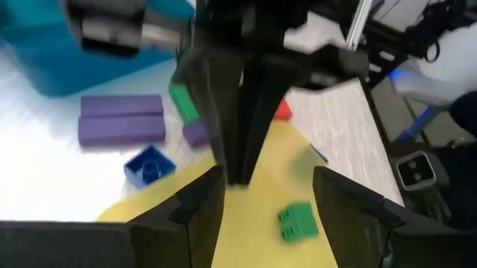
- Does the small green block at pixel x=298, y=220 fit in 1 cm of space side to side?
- no
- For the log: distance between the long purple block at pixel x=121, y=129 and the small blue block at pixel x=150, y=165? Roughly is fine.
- 5 cm
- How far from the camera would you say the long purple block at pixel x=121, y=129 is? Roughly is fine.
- 23 cm
